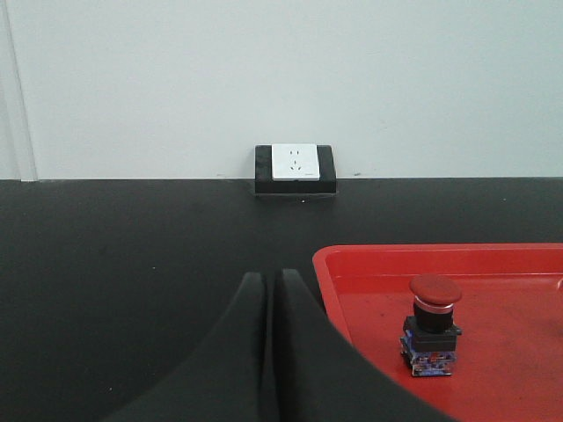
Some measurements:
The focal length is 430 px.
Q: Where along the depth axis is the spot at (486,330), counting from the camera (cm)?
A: Depth: 41 centimeters.
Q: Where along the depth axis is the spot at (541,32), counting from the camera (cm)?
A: Depth: 79 centimeters.
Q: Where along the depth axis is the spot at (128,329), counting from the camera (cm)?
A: Depth: 42 centimeters.
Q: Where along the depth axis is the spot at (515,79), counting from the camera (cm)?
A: Depth: 82 centimeters.
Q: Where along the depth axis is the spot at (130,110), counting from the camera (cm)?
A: Depth: 82 centimeters.
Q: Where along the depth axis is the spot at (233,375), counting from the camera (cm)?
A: Depth: 7 centimeters.
